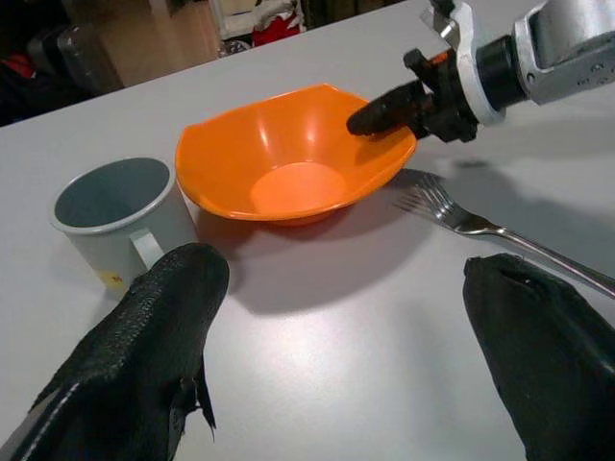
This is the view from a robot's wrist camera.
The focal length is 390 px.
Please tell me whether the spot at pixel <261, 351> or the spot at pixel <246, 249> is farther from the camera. spot at pixel <246, 249>
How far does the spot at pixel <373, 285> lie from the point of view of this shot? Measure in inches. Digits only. 11.0
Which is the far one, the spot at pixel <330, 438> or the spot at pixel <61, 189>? spot at pixel <61, 189>
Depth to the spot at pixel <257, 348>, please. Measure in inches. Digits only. 10.1
